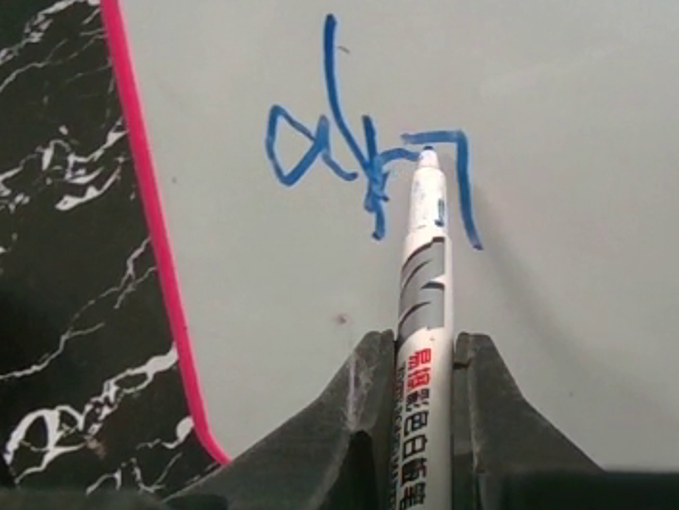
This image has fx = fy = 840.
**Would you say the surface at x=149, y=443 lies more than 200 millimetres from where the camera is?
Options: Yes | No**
Yes

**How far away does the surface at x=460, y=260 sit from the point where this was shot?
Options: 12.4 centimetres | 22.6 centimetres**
22.6 centimetres

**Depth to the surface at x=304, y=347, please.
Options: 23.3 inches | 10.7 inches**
10.7 inches

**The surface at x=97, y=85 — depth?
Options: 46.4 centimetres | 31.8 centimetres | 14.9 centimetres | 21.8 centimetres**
46.4 centimetres

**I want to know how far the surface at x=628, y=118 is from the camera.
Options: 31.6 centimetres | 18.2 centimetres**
18.2 centimetres

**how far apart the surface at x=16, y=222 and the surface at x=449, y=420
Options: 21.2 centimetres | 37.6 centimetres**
37.6 centimetres

